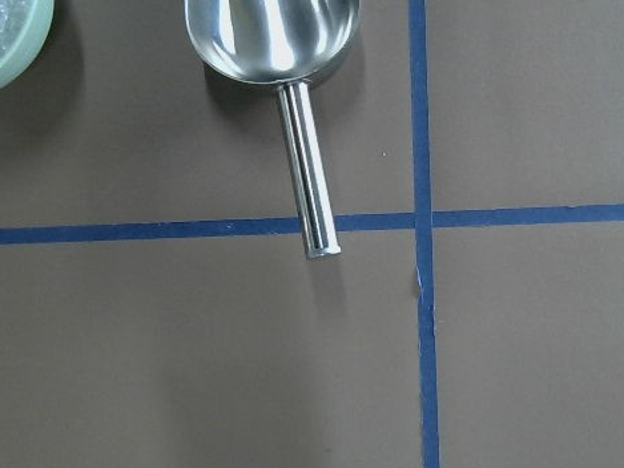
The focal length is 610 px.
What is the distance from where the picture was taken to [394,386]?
371 millimetres

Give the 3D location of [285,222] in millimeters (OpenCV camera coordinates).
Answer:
(-16, -7, 377)

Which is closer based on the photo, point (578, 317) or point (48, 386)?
point (578, 317)

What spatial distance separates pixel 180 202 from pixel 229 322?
0.08 metres

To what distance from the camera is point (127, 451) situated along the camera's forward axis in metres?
0.39

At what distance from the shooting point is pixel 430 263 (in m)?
0.37

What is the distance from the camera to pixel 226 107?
380 millimetres

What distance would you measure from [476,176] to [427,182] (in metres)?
0.03

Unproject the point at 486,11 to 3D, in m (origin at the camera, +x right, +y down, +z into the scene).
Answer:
(0.105, -0.134, 0.365)

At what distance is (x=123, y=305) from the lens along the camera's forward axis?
0.39m

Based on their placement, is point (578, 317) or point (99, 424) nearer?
point (578, 317)

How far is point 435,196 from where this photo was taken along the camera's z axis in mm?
369

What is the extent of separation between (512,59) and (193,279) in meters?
0.23

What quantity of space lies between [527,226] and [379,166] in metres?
0.10

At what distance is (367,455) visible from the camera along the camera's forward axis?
1.224ft

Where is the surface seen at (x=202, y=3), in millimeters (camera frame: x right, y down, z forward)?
(-61, -129, 350)

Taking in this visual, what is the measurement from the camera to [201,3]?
13.77 inches

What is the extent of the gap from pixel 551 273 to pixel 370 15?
19.1 centimetres

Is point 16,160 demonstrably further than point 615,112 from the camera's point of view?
Yes

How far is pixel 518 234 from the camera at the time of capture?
364 millimetres
